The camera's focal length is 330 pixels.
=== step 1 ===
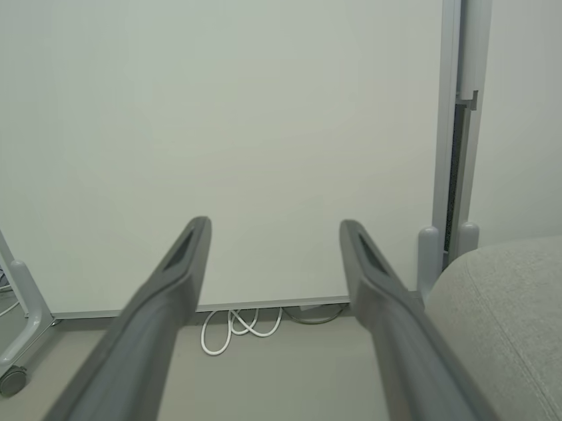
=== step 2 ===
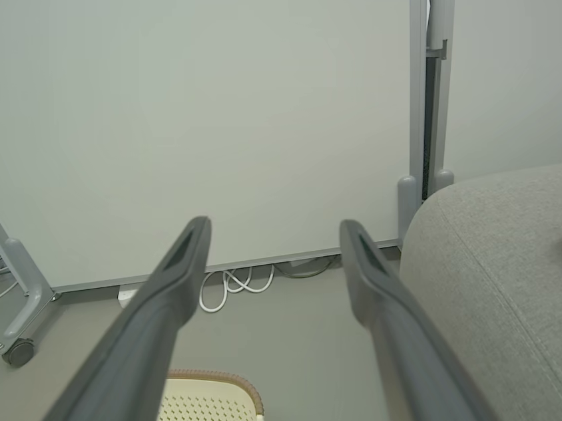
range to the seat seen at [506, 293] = 271mm
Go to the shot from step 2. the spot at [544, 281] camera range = 259mm
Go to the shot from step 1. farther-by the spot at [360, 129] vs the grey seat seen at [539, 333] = 320mm
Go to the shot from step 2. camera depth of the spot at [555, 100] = 628mm
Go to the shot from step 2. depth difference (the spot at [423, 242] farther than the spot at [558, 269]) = 152mm
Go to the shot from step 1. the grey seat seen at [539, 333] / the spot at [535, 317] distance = 18mm
